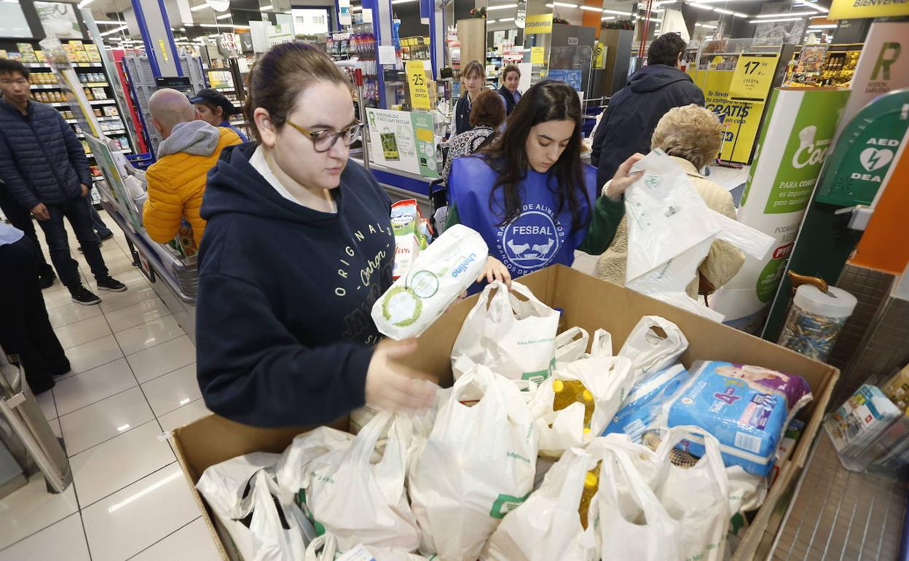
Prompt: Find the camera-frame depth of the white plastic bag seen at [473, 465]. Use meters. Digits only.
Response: 0.95

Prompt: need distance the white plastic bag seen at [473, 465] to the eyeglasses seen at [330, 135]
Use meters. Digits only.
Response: 0.71

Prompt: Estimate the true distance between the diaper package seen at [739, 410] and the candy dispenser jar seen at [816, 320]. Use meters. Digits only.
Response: 0.45

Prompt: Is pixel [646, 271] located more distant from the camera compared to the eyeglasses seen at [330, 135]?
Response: yes

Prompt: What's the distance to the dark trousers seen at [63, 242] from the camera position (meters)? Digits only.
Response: 3.67

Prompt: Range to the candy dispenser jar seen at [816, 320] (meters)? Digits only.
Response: 1.26

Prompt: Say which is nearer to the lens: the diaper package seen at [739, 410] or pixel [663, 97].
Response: diaper package seen at [739, 410]

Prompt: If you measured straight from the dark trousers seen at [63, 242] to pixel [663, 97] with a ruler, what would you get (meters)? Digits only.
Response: 4.25

